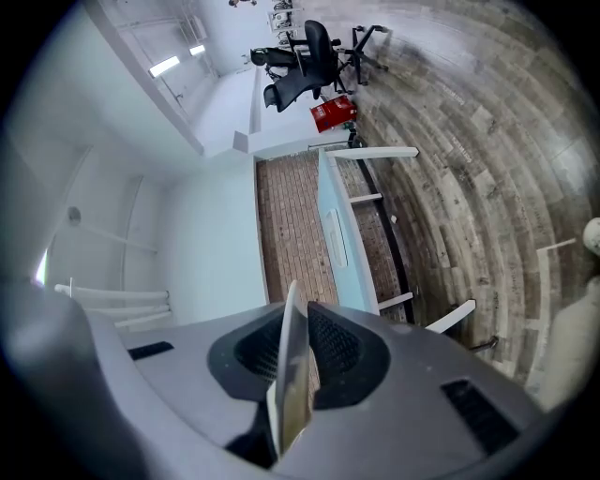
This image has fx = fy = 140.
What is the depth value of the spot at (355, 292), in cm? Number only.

68.6

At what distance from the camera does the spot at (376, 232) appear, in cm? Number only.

147.8

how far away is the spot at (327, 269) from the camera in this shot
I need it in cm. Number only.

144.0

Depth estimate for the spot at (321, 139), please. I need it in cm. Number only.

168.9

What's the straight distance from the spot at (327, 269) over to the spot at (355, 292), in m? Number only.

0.755

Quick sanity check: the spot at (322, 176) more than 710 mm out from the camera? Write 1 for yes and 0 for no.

1

